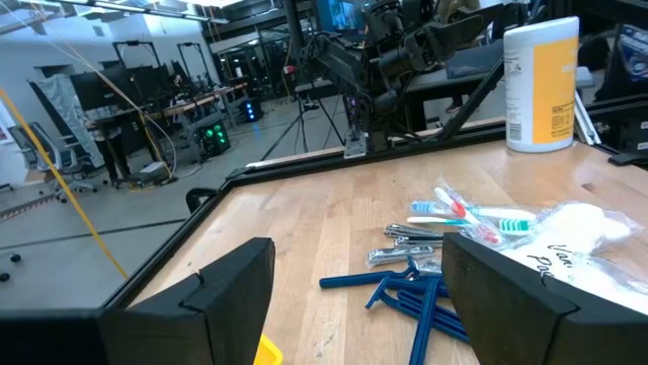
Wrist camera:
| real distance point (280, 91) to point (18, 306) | 4.5 m. |
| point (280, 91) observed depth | 5.8 m. |
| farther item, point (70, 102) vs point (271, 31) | Point (271, 31). |
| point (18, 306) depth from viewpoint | 2.2 m. |
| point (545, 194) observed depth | 0.5 m. |
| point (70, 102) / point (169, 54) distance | 1.6 m. |
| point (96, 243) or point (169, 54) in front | Point (96, 243). |
